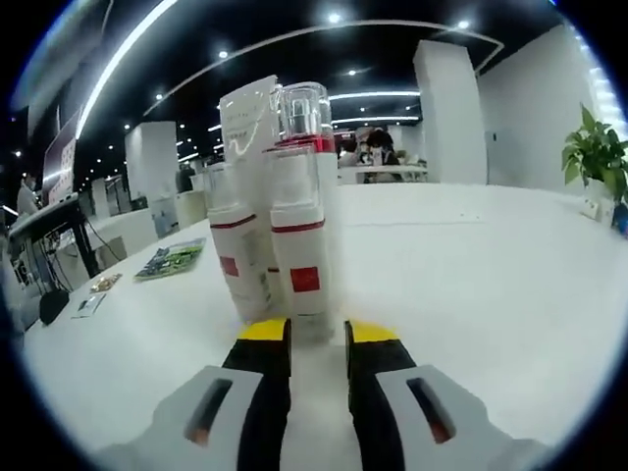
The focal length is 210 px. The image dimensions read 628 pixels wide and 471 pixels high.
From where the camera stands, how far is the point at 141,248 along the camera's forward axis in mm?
1373

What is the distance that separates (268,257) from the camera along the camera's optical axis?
6.08 inches

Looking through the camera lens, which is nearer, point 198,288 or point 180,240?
point 198,288

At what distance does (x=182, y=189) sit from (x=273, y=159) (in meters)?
3.77

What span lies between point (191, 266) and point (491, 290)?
0.40 m

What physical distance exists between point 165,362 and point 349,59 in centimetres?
386.0

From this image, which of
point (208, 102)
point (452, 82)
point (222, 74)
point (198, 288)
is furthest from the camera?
point (208, 102)

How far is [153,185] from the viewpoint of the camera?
3.33 m

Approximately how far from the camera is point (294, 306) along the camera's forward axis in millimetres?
119

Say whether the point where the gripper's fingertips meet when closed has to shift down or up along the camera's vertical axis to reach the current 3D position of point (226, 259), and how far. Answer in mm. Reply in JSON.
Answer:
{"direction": "up", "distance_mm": 35}

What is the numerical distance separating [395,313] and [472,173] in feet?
8.43

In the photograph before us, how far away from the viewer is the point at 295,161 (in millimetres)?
105

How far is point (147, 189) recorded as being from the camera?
3210mm

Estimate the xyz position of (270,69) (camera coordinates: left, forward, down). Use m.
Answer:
(0.845, 2.789, -2.858)

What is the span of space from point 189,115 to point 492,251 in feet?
18.52

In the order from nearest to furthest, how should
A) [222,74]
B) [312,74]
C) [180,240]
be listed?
[180,240] < [222,74] < [312,74]

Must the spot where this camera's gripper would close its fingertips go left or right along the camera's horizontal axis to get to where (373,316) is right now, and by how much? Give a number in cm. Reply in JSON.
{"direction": "right", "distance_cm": 3.5}

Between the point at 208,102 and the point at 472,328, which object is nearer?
the point at 472,328

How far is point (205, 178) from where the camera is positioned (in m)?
0.13

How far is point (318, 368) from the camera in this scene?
4.55 inches

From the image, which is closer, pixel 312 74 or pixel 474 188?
pixel 474 188

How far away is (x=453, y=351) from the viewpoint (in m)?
0.10

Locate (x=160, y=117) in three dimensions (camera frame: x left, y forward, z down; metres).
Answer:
(3.657, 3.224, -2.627)

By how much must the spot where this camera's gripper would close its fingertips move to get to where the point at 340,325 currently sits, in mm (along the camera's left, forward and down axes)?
(-6, 27, 21)

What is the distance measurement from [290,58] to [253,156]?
3.65 meters

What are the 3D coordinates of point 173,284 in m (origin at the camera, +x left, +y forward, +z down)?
(0.201, 0.230, 0.074)

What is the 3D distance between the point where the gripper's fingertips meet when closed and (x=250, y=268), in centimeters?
6.6
